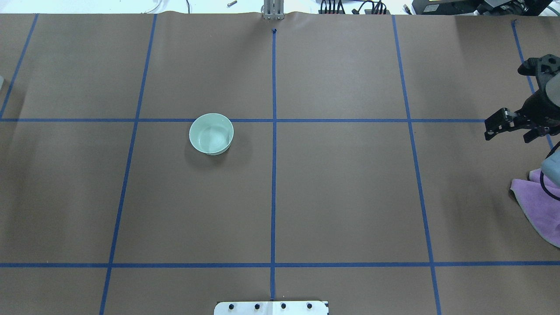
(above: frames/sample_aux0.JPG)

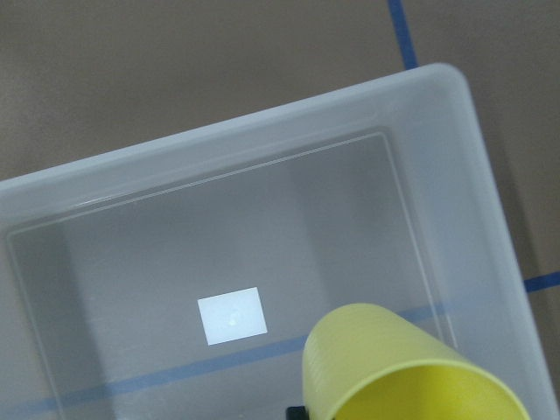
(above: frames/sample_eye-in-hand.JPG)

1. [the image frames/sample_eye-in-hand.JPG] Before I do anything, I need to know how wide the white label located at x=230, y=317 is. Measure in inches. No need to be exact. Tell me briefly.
Just about 2 in.
